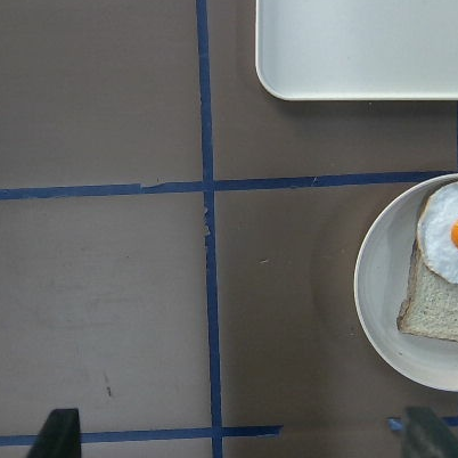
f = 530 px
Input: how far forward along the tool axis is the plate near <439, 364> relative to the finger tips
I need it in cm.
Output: 32.8 cm
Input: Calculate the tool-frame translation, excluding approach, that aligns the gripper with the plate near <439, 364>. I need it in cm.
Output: right by 21.7 cm; down by 10.3 cm
